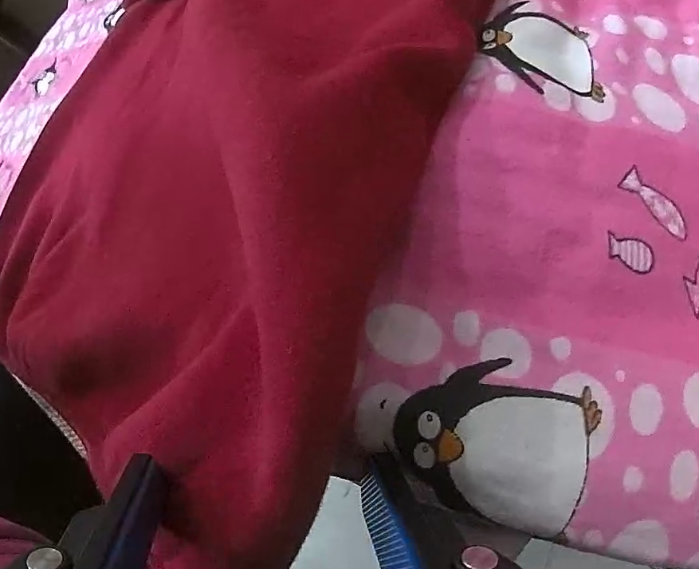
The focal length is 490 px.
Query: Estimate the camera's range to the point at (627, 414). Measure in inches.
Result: About 4.0 inches.
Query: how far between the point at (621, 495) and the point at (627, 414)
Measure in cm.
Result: roughly 1.9 centimetres
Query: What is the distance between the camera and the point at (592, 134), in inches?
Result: That's 5.2 inches.
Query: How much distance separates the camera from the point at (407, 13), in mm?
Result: Estimated at 160 millimetres.
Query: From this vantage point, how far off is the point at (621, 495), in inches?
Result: Close to 3.8 inches.
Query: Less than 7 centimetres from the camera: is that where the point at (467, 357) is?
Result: No
